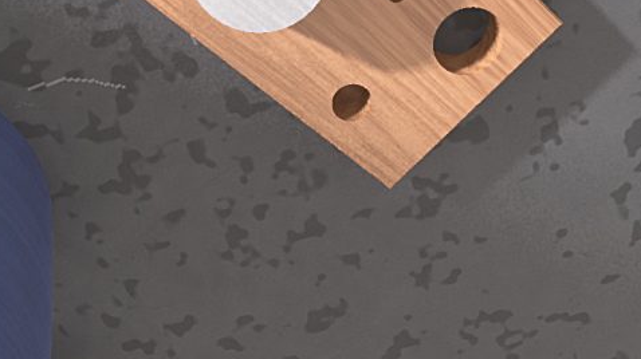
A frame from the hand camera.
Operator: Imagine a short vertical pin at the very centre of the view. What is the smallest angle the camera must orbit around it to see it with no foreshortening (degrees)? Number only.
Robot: 59
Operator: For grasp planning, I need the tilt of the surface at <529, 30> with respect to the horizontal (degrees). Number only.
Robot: 0
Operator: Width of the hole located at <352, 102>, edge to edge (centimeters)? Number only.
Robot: 1.0
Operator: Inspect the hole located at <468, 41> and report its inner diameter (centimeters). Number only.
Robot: 1.7
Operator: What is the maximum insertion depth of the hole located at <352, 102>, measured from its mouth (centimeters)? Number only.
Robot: 1.1
